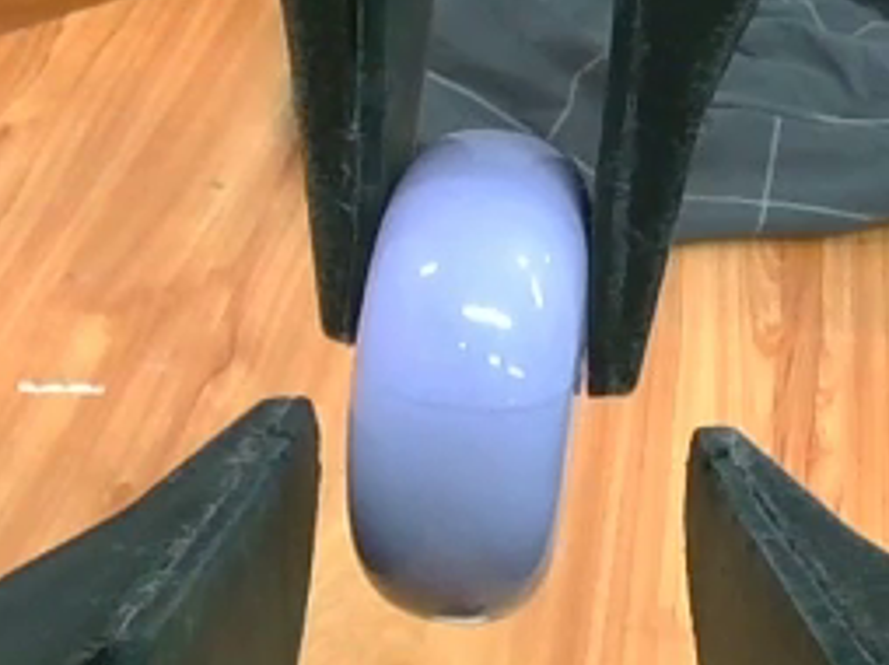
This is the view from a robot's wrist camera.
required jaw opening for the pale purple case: 20 millimeters
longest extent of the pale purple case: 46 millimeters
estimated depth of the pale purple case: 118 millimeters
